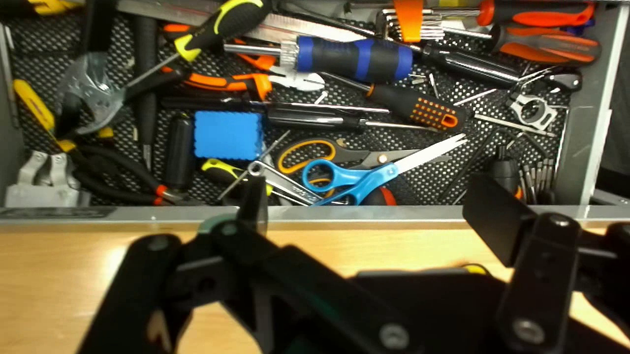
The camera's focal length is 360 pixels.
Point (512, 151) is at a depth of 45 cm.
Between point (321, 233) and point (451, 161), the more distant from the lens is point (451, 161).
From where the picture was taken, point (492, 88) is about 43 cm away.
